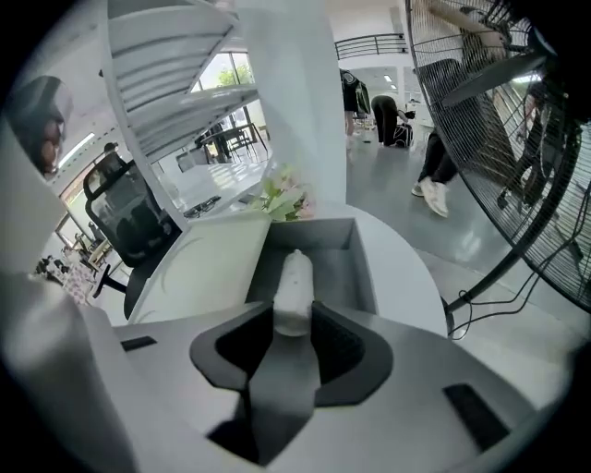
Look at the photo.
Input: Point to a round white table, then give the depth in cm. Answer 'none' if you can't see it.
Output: (411, 278), 13.2 centimeters
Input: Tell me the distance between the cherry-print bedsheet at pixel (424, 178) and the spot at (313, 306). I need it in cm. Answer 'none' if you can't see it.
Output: none
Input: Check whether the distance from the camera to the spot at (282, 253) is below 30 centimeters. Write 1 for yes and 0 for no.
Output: 1
